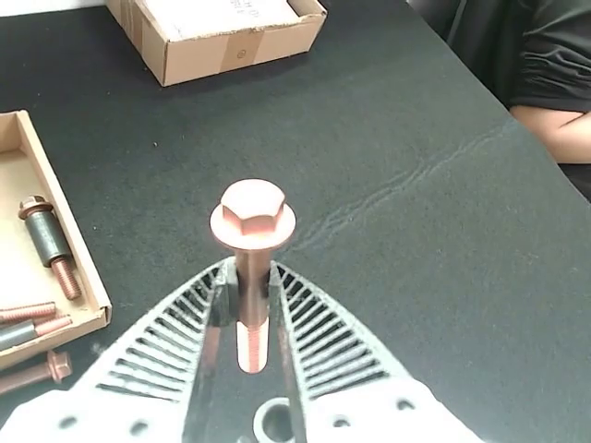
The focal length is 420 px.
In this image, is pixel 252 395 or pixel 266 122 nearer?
pixel 252 395

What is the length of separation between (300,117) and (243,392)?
332 mm

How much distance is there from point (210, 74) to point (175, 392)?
1.474 feet

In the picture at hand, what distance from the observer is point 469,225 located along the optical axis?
47.9cm

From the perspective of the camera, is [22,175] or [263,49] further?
[263,49]

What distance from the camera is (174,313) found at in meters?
0.106

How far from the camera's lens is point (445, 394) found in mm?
339

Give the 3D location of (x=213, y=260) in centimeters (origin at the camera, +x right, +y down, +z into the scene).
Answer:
(-7.1, 3.6, 36.1)

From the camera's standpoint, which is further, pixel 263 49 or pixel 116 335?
pixel 263 49

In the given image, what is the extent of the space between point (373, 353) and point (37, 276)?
0.302 meters

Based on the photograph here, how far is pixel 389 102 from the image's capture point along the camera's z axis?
585 millimetres

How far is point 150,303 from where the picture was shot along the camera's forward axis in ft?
1.060

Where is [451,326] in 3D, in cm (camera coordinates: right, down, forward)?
(14.2, 9.9, 38.4)

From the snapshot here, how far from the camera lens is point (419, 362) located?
35.2cm

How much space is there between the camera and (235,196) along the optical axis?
0.352ft

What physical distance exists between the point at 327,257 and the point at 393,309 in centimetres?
7.6

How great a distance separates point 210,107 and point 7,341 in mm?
308

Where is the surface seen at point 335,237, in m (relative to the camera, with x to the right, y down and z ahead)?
(0.039, 0.019, 0.414)

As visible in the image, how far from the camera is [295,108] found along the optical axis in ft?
1.715

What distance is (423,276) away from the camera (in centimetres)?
41.3

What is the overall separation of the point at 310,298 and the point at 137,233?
0.285 m
